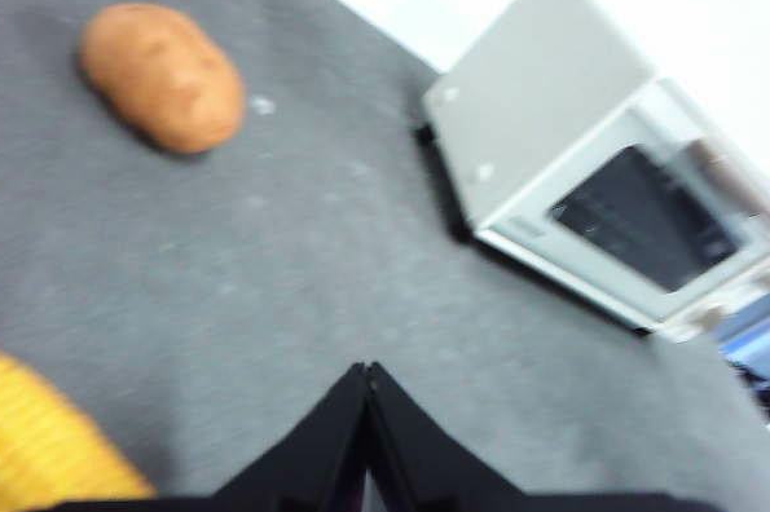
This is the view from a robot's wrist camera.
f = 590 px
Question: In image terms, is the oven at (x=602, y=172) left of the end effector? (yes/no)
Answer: no

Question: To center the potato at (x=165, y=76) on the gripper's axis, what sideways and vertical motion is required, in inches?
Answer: 4.0in left, 2.2in up

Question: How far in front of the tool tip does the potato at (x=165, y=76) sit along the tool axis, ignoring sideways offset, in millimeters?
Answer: around 207mm

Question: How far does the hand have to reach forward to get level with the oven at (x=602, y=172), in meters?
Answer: around 0.349m

